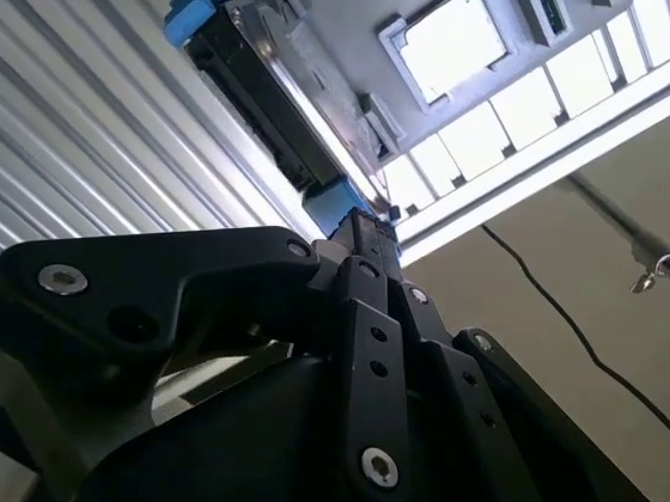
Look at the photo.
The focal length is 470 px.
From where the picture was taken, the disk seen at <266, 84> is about 0.16 m away.
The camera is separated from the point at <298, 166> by 0.17 m.
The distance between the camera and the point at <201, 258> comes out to 0.09 m.
